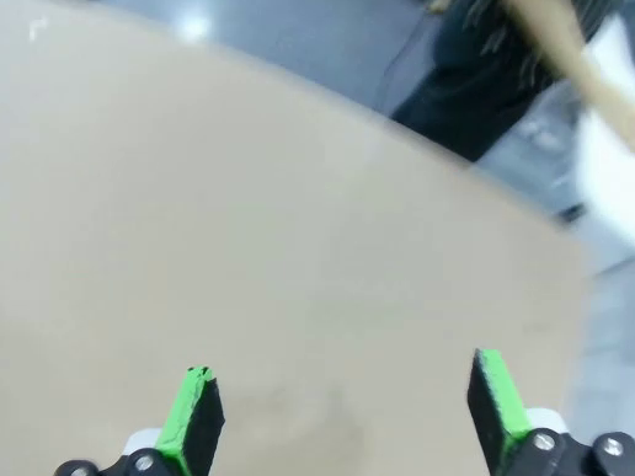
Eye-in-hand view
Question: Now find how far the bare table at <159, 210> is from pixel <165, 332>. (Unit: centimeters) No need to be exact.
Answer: 13 centimeters

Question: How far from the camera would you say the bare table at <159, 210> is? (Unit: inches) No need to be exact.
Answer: 18 inches

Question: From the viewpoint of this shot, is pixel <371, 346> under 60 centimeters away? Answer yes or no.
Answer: Yes

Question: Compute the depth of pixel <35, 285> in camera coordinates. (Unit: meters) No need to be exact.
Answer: 0.39 meters

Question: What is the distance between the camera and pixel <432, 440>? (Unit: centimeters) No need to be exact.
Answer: 39 centimeters

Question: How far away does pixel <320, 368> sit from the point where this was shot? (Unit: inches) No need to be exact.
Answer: 16 inches

